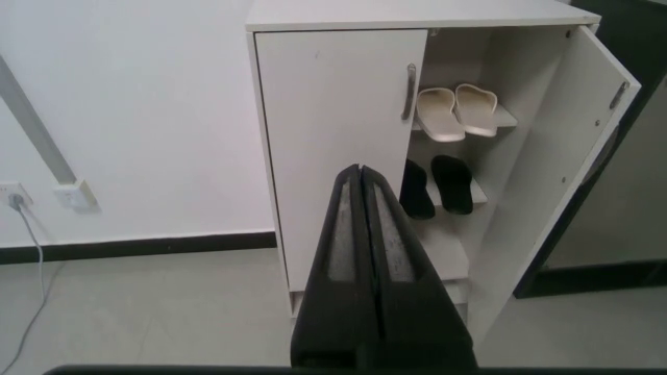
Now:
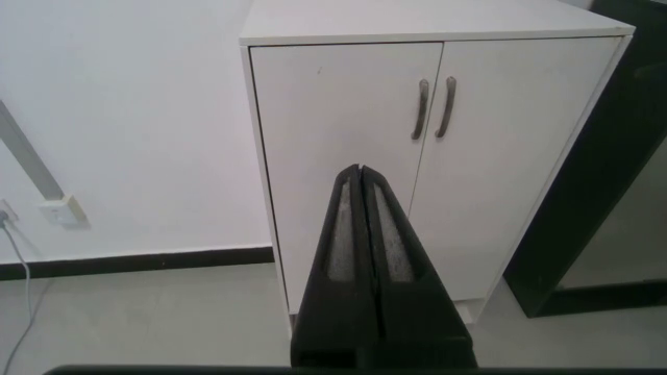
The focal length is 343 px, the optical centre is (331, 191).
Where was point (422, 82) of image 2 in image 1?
[410, 67]
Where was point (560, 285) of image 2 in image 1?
[545, 265]
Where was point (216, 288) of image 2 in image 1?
[219, 270]
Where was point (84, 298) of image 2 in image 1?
[95, 280]
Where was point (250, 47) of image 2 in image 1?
[255, 33]
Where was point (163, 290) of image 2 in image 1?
[169, 272]
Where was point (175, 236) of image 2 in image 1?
[181, 221]
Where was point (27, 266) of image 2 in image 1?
[41, 249]
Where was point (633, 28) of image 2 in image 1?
[599, 17]
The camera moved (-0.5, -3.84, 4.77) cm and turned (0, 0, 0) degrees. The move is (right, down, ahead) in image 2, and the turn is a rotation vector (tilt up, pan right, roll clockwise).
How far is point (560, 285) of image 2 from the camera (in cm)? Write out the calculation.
In image 1: (545, 265)
Lens distortion: small
With the camera's turn undone = (545, 265) rotated by (0, 0, 0) degrees = (545, 265)
Parallax in y = 265 − 285 = -20 px
Pixels from centre = 265 − 191 = 74 px
Depth = (focal length × move down − pixels from centre × move ahead) / parallax = (343 × (-3.84) − 74 × 4.77) / (-20) = (-1317.12 − 352.98) / (-20) = -1670.1 / (-20) = 83.5 cm
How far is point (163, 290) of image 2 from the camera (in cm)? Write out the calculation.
In image 1: (169, 272)
Lens distortion: small
With the camera's turn undone = (169, 272) rotated by (0, 0, 0) degrees = (169, 272)
Parallax in y = 272 − 290 = -18 px
Pixels from centre = 272 − 191 = 81 px
Depth = (focal length × move down − pixels from centre × move ahead) / parallax = (343 × (-3.84) − 81 × 4.77) / (-18) = (-1317.12 − 386.37) / (-18) = -1703.49 / (-18) = 94.6 cm
